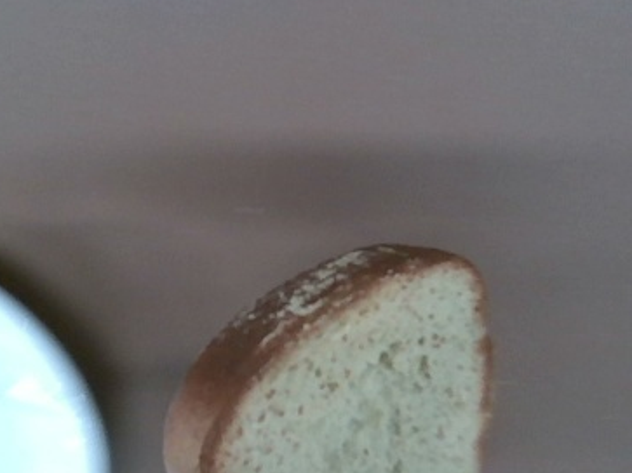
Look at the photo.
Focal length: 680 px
I want to know how far the point at (235,416) is from the camera. Measure in cm. Roughly is fine.
14
What is the Euclidean distance between the point at (568,364) and the point at (235,416)? Measure in cm. Roughly is fine.
26
If I'm looking through this camera, how far away is the point at (288,263)? Measure in cm. Roughly is fine.
30
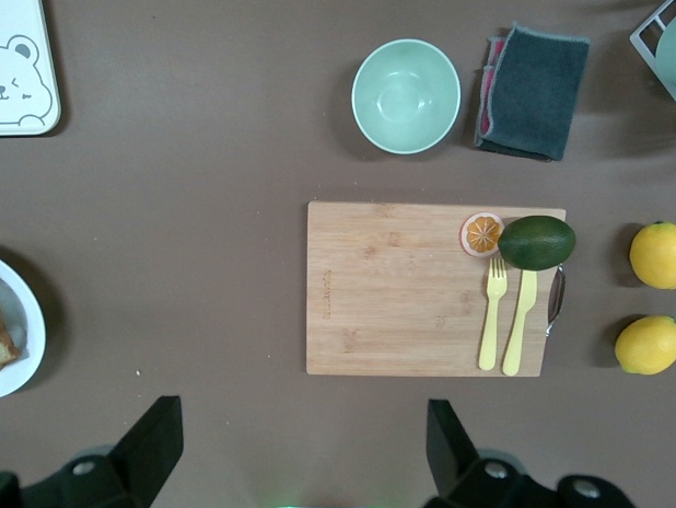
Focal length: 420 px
I want to know how far the point at (345,464) is from the camera. Measure in cm. Roughly is fine.
64
What is the Euclidean distance between the point at (396,169) and the point at (324,62)? Measure in cm. Roughly is fine.
15
If I'm looking through this camera, how far away is the point at (91,58)? Measure in cm. Roughly is fine.
50
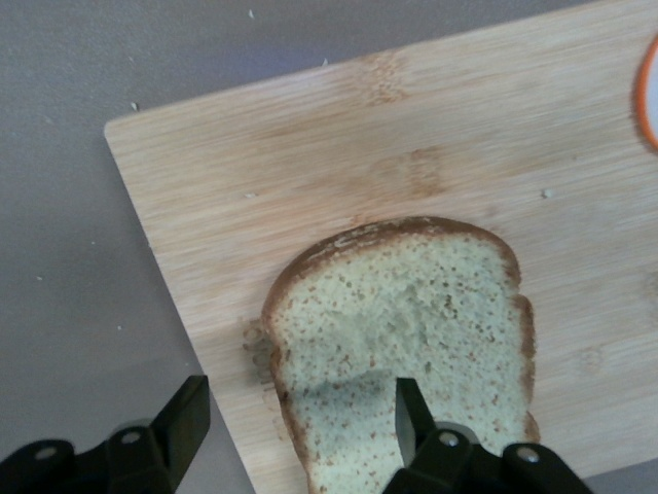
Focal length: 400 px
I want to know how far the point at (594,284) is from the camera. Measure in cm. Roughly is fine.
18
What is the Euclidean distance between the point at (481,29) and the point at (112,228)? Measure in cm. Roughly is fine.
16
If I'm looking through this camera, how far away is the point at (588,204)? Measure in cm. Roughly is fine.
16
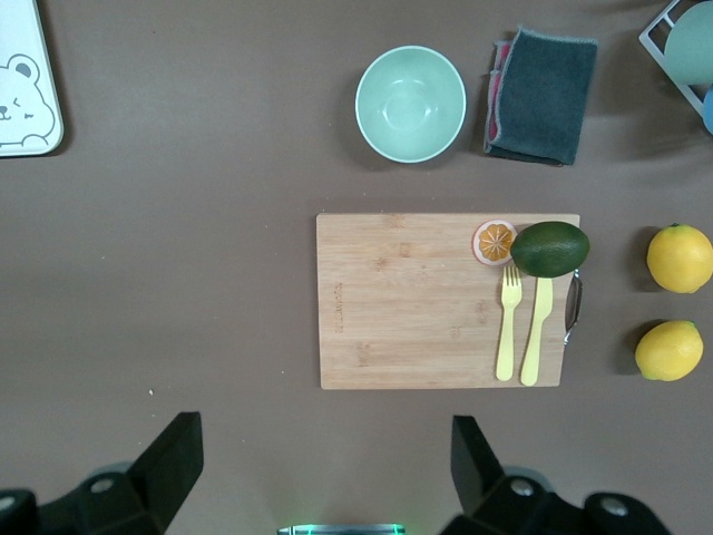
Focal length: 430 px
I want to know how far the point at (242,311) is from the camera. Measure in cm. Roughly is fine.
57
What is the Euclidean distance between the point at (393,33) and the point at (135,69)? Measure in cm. Roughly is fine.
31
If I'm looking through this camera, how far away is the point at (148,258)? Measure in cm. Roughly is fine.
56
